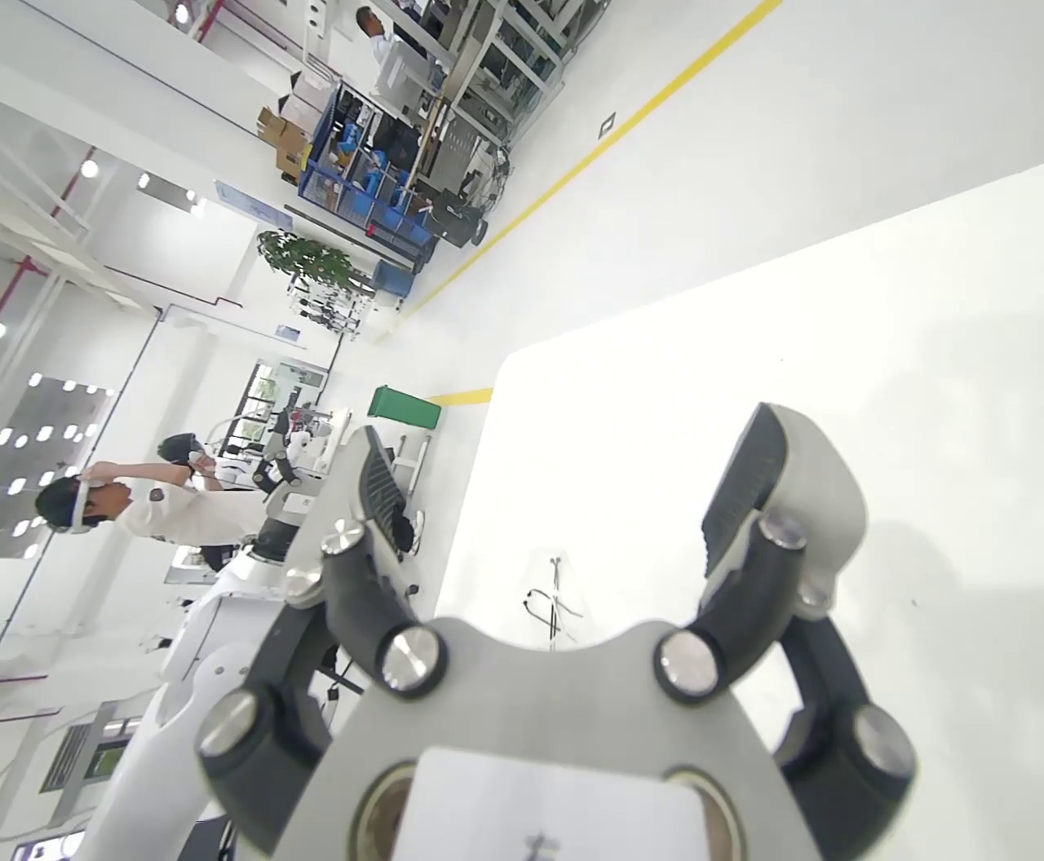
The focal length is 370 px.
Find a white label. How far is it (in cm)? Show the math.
Pixel: (473, 805)
Endpoints: (407, 804), (701, 804)
Size in pixels = 701 - 407 = 294 px
Actual size ≈ 3.5 cm
Distance from the camera = focal length · actual size / size in pixels = 370 · 3.5 / 294 = 4.4 cm
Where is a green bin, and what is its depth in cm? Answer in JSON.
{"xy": [393, 404], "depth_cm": 269.0}
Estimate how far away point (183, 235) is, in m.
5.25
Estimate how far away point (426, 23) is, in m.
3.31
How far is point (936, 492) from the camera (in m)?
0.21
